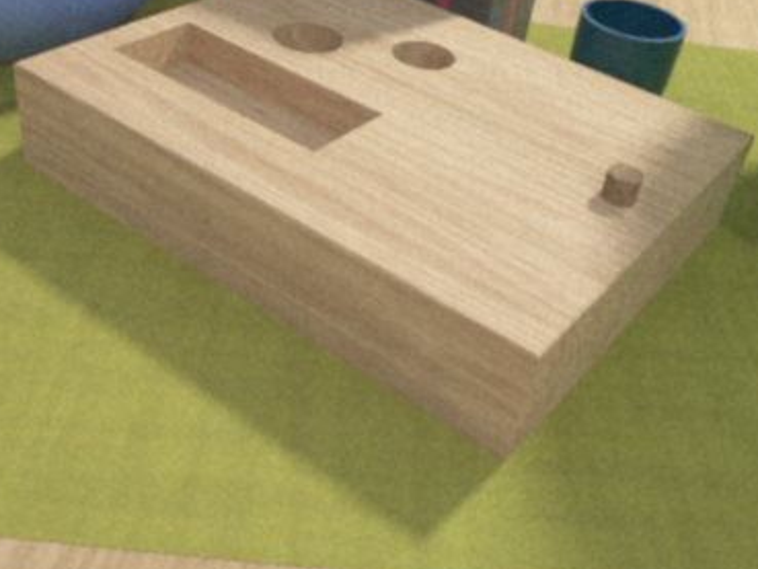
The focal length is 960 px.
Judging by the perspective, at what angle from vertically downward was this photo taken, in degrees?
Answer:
52 deg
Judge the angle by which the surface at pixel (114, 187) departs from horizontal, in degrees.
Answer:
90 deg
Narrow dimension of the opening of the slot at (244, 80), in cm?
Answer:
3 cm
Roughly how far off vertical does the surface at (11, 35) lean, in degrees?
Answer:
40 deg
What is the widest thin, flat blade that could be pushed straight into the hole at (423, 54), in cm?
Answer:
2 cm
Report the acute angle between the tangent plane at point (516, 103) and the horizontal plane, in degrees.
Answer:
0 deg
